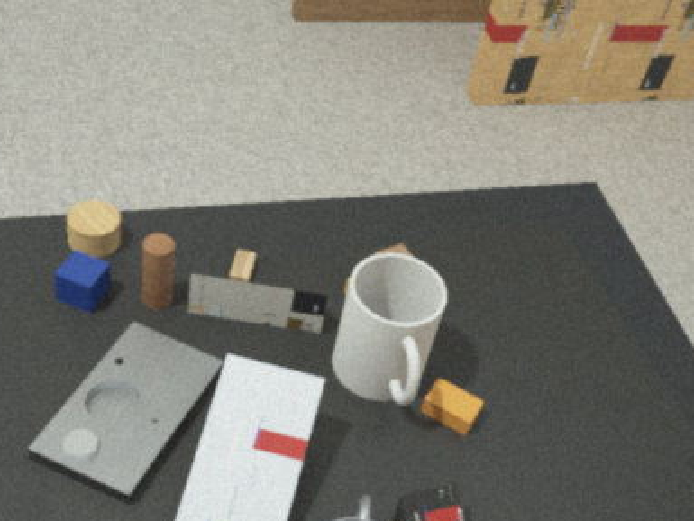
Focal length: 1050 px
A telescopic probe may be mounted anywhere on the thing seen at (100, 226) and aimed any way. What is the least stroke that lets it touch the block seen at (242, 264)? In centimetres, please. 11.2 cm
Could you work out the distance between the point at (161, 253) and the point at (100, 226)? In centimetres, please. 10.3 cm
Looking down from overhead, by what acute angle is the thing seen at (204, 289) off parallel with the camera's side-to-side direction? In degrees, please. 4 deg
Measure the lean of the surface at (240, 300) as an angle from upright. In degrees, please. 0 deg
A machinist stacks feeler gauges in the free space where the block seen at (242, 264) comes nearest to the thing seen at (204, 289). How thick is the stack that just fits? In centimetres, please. 1.0 cm
